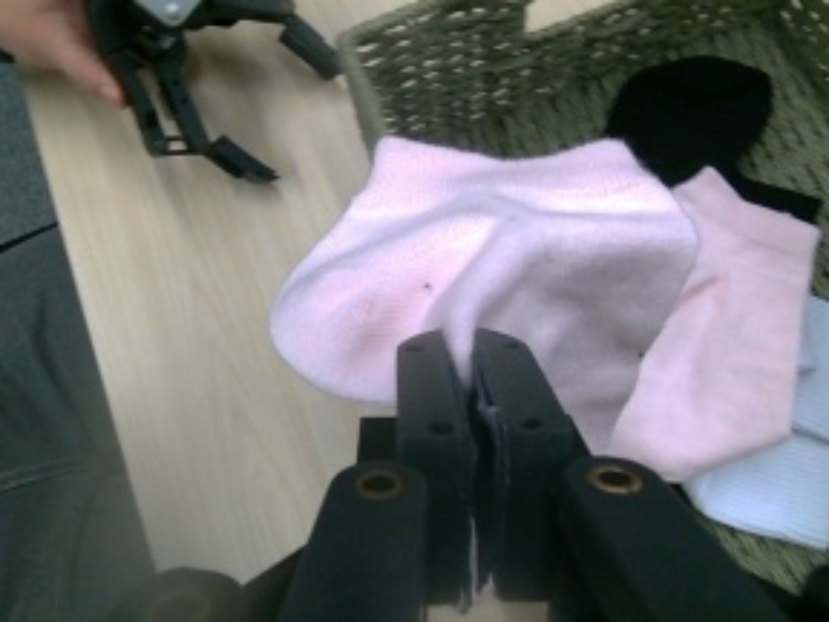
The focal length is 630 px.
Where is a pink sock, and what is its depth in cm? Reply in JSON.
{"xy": [709, 404], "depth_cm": 28.9}
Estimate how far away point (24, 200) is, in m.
1.190
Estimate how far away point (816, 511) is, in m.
0.295
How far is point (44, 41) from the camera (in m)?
0.344
